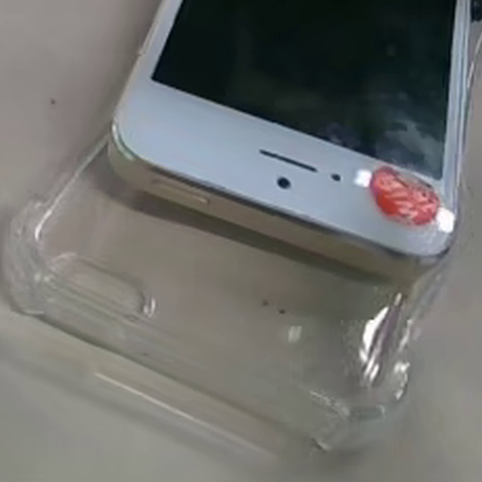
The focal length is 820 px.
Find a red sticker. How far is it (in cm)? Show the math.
Pixel: (406, 200)
Edges: (371, 184), (435, 213)
Size in pixels = sqrt((435 - 371)^2 + (213 - 184)^2) = 70 px
True size ≈ 1.1 cm
Depth = focal length * true size / size in pixels = 820 * 1.1 / 70 = 12.9 cm
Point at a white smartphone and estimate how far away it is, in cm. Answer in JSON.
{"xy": [296, 100], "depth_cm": 13.8}
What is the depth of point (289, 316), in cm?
12.3
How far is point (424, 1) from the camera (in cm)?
15.8
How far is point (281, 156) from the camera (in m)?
0.13
